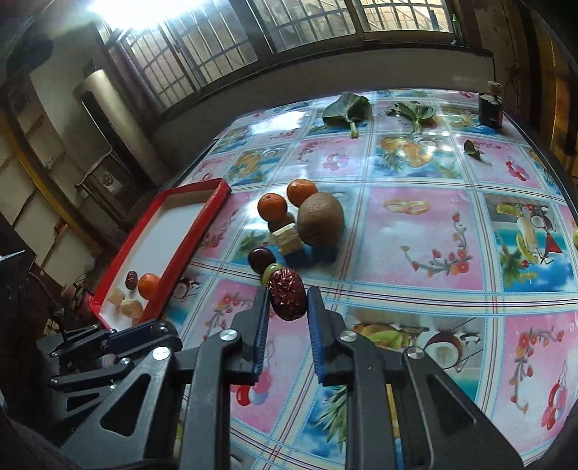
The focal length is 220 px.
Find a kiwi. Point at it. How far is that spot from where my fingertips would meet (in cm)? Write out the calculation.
Where the fingertips would meet: pixel (288, 300), depth ≈ 12.9 cm
Kiwi: pixel (320, 216), depth ≈ 20.0 cm
Ahead = object depth - fingertip depth = 20.0 - 12.9 = 7.1 cm
Right of the fingertips ≈ 3.0 cm
Down from the fingertips ≈ -5.7 cm
Distance = √(ahead² + right² + down²) = √(7.1² + 3.0² + (-5.7)²) = 9.6 cm
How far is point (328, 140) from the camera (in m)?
0.364
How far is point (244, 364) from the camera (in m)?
0.067
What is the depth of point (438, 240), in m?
0.176
